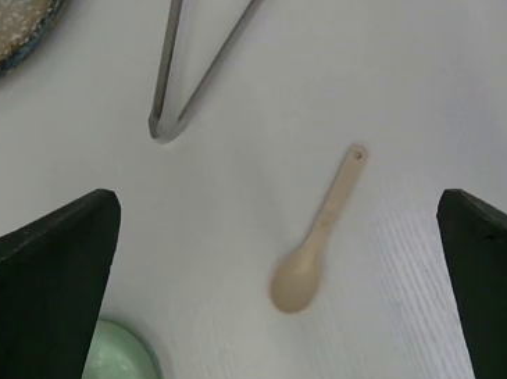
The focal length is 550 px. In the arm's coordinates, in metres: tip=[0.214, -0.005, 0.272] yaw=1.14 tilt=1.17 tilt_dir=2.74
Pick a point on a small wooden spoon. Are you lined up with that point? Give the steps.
Small wooden spoon: pixel (311, 247)
Where the gripper would land if it went straight down: (305, 255)
Error right in the picture: about 0.005 m
Error up in the picture: about 0.006 m
Picture right, in the arm's axes = (cos(yaw), sin(yaw)) = (cos(1.14), sin(1.14)) = (0.418, 0.909)
Picture up, in the arm's axes = (-sin(yaw), cos(yaw)) = (-0.909, 0.418)
Move = error right * picture right + error up * picture up = 0.005 * (0.418, 0.909) + 0.006 * (-0.909, 0.418) = (-0.003, 0.007) m
Target = tip + move = (0.214, -0.005) + (-0.003, 0.007) = (0.211, 0.002) m
Length of the move = sqrt((-0.003)^2 + 0.007^2) = 0.008 m
Lined up (within 0.02 m)? 0.008 < 0.02, so yes
